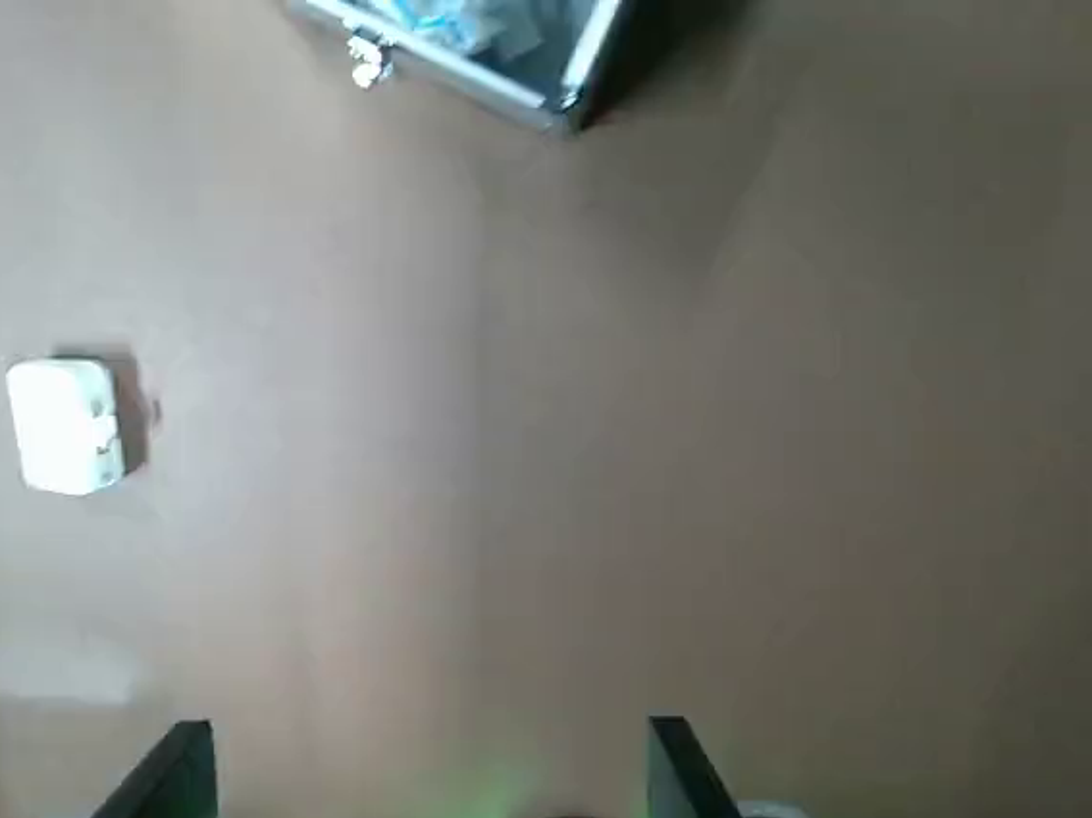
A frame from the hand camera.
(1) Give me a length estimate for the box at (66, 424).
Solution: ~11.5 cm
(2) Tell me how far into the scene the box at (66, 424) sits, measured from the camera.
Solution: ~60.7 cm
